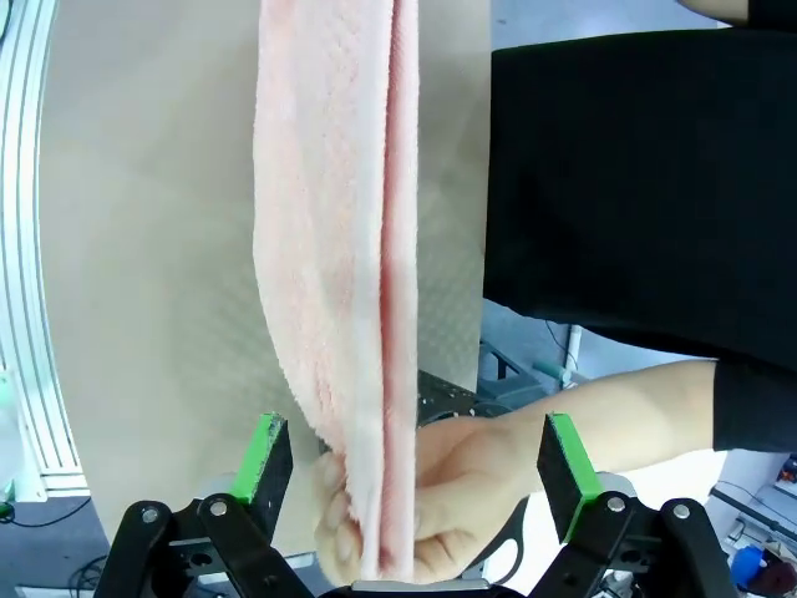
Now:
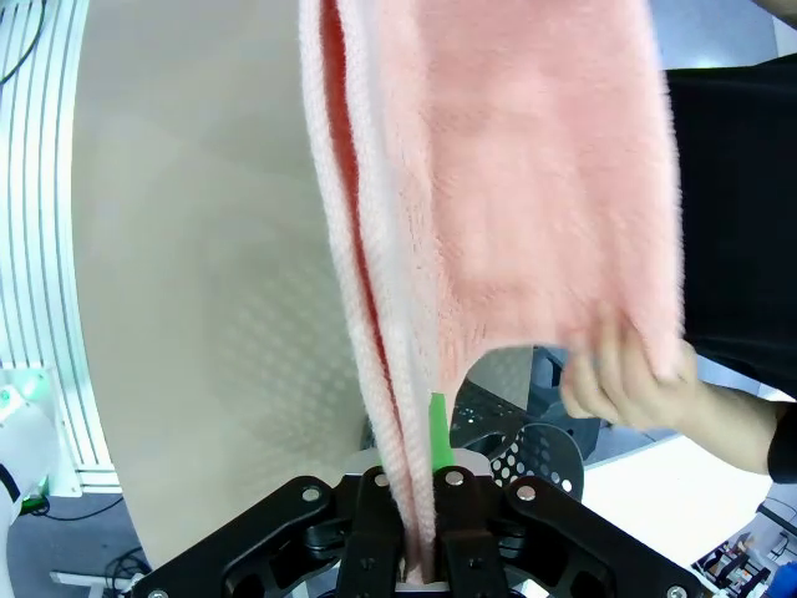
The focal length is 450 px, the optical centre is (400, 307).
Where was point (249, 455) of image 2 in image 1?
[212, 449]
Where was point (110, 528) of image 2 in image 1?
[71, 539]
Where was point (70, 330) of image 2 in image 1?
[32, 333]
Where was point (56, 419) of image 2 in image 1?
[20, 423]
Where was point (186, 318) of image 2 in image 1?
[148, 315]
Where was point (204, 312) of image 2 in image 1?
[166, 309]
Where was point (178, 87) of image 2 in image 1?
[142, 91]
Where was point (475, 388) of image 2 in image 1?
[425, 374]
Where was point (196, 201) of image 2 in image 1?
[158, 201]
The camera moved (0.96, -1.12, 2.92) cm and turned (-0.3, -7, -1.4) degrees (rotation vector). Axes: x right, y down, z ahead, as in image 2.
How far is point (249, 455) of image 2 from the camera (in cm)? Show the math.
Same point in image 1: (212, 449)
Lens distortion: too large to triangulate
Depth by eye ≈ 54.0 cm
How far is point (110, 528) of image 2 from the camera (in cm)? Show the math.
Same point in image 1: (71, 539)
Lens distortion: too large to triangulate
Depth by eye ≈ 138.3 cm
